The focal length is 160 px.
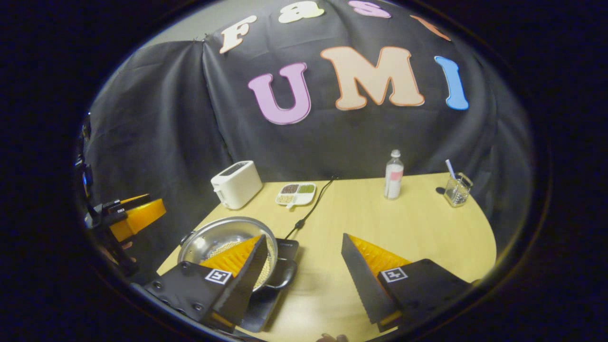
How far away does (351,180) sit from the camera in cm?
67.2

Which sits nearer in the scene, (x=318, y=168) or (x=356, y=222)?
(x=356, y=222)

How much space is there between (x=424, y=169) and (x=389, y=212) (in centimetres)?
36.1

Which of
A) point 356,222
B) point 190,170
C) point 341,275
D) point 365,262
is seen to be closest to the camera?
point 365,262

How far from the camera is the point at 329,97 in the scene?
20.95 inches

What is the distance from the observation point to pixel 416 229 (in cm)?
33.6

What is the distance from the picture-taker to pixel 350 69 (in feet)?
1.434

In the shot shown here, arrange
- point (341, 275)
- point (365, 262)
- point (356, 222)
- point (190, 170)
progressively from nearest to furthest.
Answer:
point (365, 262), point (341, 275), point (356, 222), point (190, 170)

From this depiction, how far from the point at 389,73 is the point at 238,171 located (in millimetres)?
765

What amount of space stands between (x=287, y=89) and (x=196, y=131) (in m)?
0.518

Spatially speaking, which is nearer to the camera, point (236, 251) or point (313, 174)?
point (236, 251)

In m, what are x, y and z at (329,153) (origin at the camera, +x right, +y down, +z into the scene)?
(0.110, -0.111, 0.669)

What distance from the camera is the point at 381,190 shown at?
21.94 inches

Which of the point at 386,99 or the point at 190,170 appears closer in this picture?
the point at 386,99

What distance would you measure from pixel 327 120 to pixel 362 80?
24.6cm

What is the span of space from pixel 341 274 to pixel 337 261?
0.044 m

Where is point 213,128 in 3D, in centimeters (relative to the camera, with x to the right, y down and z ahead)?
(-52.2, -30.7, 72.5)

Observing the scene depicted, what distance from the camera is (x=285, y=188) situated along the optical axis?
0.669 meters

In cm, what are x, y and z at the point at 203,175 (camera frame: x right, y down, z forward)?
(-50.8, 0.0, 64.4)

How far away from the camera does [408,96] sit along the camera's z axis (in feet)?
1.370

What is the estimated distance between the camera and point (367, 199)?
1.729ft

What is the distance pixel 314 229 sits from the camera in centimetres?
44.9

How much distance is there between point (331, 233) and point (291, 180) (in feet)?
1.467
